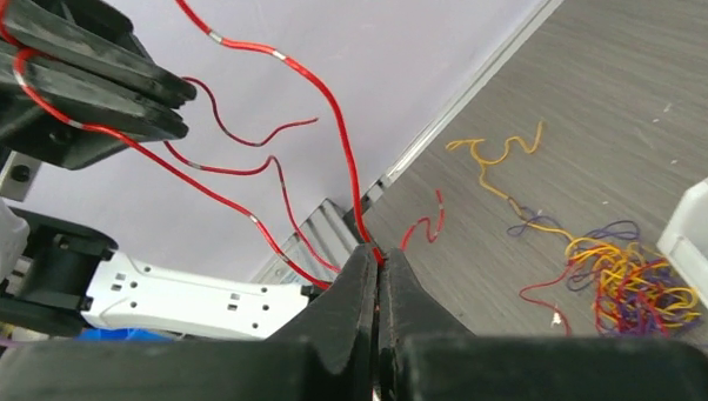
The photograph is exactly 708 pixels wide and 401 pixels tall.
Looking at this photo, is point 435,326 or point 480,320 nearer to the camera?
point 435,326

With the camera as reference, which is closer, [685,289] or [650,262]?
[685,289]

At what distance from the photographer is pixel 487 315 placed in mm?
524

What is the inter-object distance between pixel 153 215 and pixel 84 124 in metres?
0.608

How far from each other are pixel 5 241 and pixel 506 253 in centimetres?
46.0

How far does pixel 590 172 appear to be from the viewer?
1.716ft

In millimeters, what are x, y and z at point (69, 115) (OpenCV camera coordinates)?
(-78, -23, 144)

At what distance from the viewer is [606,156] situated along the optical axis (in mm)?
518

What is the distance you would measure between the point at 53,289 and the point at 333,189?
439 millimetres

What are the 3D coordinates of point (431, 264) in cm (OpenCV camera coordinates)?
(9.4, 7.7, 61.0)

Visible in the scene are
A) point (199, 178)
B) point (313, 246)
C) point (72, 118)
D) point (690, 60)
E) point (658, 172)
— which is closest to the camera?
point (72, 118)

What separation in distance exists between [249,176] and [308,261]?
15.2 centimetres

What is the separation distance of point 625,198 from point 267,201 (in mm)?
494

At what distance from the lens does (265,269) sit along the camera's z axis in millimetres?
826

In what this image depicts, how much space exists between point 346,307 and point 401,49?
2.257 feet

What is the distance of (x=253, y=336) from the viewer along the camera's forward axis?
1.498 feet

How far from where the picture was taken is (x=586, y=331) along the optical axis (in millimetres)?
447

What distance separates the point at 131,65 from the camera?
127 mm

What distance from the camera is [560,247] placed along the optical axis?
0.506m

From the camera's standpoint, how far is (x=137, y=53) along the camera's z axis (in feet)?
0.461

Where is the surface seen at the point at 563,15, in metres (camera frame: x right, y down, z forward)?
(0.285, -0.250, 0.667)

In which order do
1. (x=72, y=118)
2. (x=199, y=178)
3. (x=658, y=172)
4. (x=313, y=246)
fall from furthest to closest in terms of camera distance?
(x=313, y=246), (x=199, y=178), (x=658, y=172), (x=72, y=118)

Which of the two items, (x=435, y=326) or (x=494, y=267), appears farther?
(x=494, y=267)
